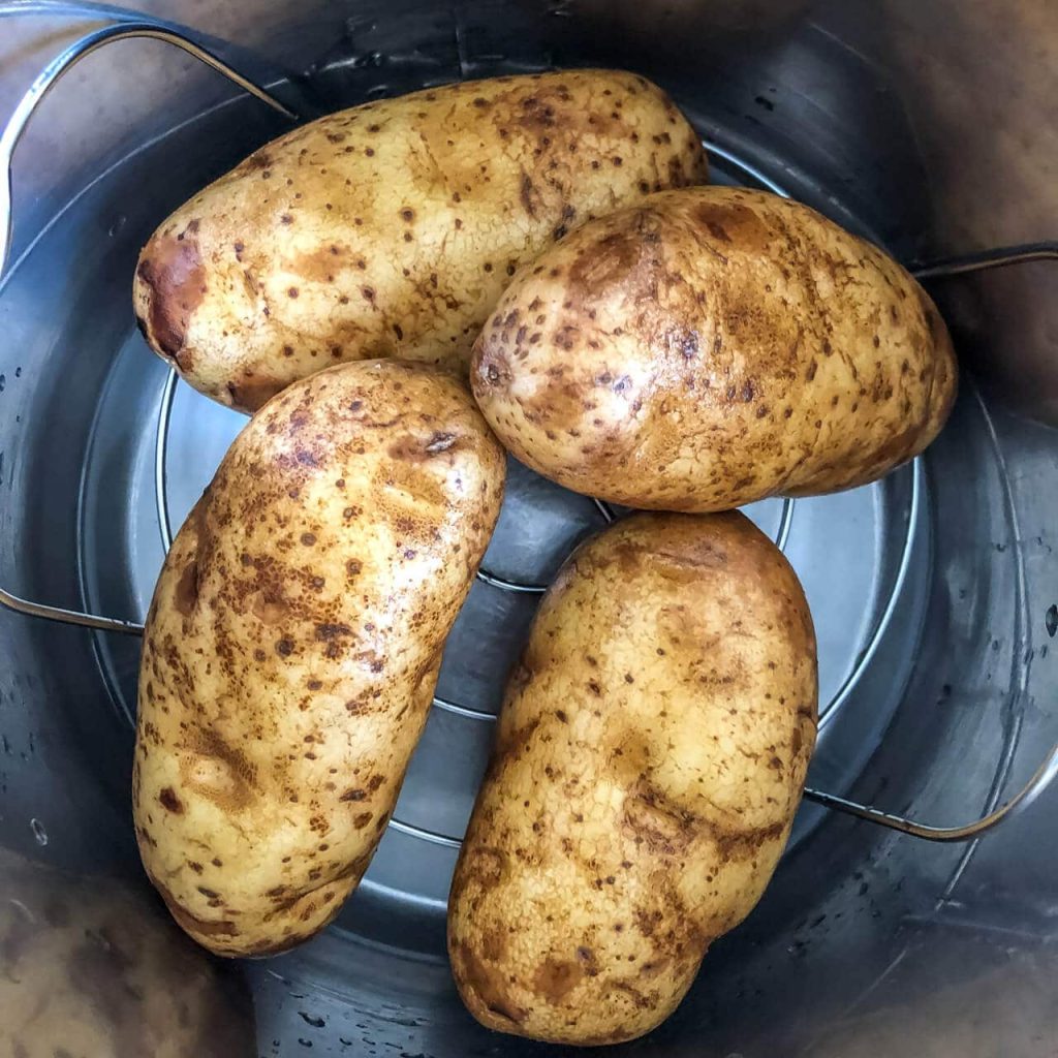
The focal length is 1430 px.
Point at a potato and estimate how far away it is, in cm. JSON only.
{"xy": [307, 645], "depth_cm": 28.5}
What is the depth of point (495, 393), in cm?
28.9
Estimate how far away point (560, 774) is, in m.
0.310
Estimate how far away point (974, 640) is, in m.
0.358
